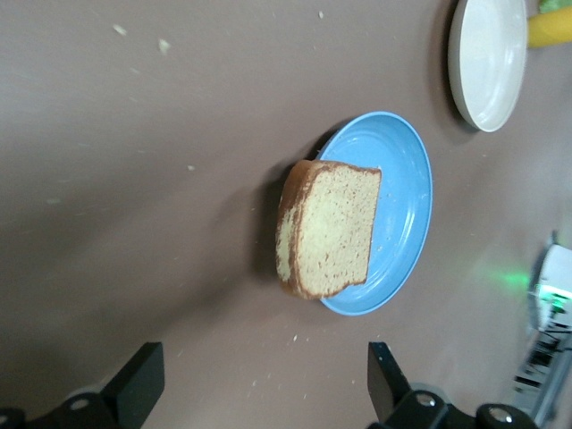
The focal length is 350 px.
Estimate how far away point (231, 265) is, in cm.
27.0
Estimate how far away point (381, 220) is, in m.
0.376
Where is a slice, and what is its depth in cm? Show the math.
Pixel: (328, 203)
Endpoints: (315, 298), (334, 161)
Apparent size = sqrt((334 - 315)^2 + (298 - 161)^2) = 138 px
Real size ≈ 10.2 cm
Distance from the camera = focal length * real size / apparent size = 350 * 10.2 / 138 = 25.9 cm
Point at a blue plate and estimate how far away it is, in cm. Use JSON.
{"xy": [380, 140], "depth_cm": 35.2}
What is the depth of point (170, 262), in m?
0.237
